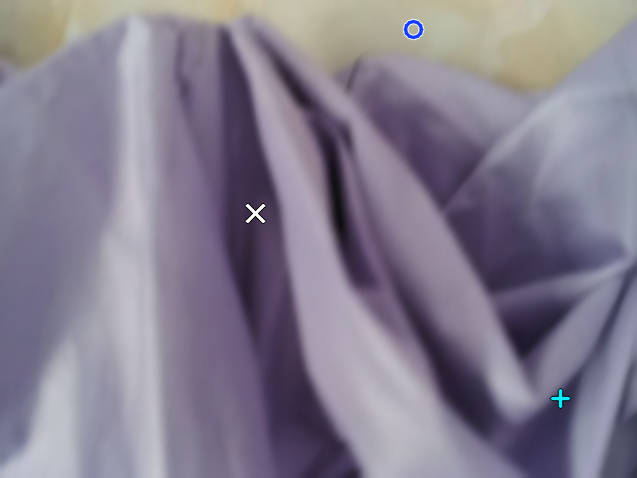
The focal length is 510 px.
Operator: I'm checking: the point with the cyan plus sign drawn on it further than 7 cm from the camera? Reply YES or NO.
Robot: YES
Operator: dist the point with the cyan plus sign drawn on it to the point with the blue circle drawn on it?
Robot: 10.7 cm
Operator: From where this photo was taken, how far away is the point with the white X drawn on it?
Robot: 15.2 cm
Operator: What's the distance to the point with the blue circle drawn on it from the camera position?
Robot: 10.3 cm
